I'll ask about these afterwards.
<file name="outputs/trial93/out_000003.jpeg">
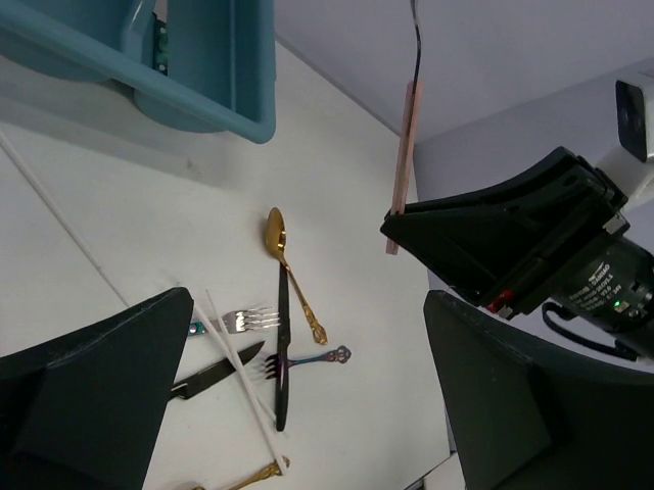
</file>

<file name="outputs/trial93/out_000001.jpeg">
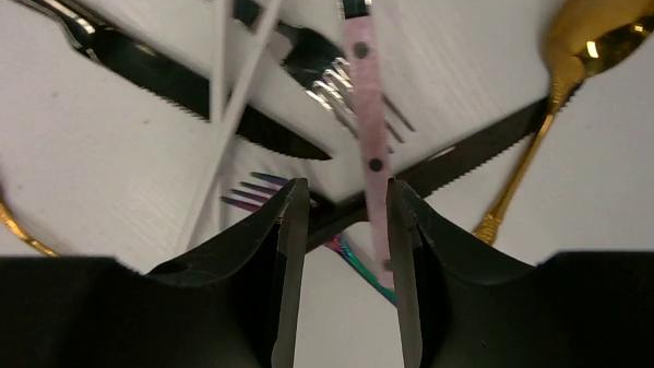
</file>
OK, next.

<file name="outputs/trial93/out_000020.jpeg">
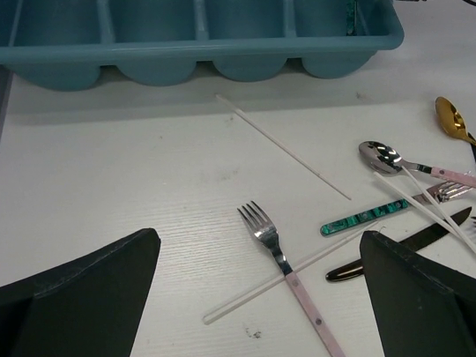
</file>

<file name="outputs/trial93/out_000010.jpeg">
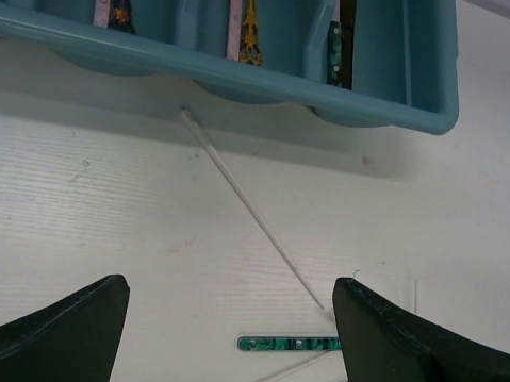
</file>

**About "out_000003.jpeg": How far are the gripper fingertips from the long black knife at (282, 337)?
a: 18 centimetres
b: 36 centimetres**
b: 36 centimetres

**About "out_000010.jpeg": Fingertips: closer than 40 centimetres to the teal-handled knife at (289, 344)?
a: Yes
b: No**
a: Yes

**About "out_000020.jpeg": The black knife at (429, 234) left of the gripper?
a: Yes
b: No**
b: No

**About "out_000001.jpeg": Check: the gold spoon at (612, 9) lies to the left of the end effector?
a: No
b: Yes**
a: No

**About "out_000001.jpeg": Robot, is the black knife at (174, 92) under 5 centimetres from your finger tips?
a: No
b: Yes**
a: No

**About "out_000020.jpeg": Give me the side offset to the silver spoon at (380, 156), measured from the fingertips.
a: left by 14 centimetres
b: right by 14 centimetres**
b: right by 14 centimetres

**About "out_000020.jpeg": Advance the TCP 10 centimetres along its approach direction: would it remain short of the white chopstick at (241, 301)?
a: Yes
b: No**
b: No

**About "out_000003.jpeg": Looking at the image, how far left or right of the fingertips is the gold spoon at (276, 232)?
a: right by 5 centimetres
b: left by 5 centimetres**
b: left by 5 centimetres

